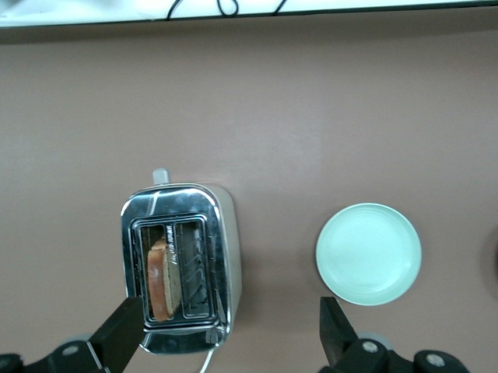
Holding the gripper still, which way must the toaster be shifted, right or left as the camera sees it, to end up at the gripper?
=> Right.
When the gripper slides sideways to push the toaster, which side of the gripper leads, left or right, from the camera's view?
=> Left.
